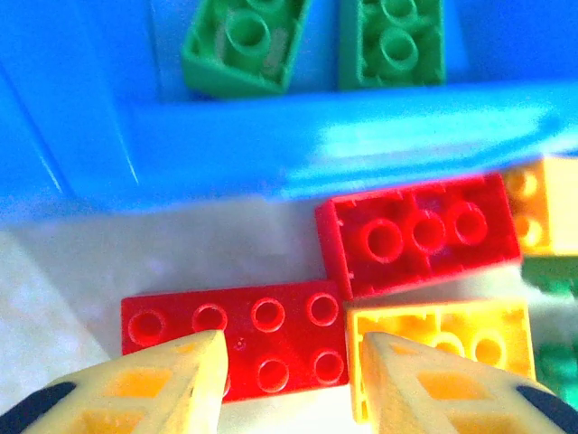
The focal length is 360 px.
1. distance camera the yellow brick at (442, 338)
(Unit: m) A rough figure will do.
approximately 0.11 metres
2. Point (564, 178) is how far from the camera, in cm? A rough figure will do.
approximately 12 centimetres
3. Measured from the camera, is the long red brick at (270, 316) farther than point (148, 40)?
no
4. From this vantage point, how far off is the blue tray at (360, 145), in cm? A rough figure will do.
approximately 8 centimetres
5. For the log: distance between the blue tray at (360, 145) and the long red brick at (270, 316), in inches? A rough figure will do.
approximately 2 inches
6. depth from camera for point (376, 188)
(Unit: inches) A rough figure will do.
approximately 4 inches
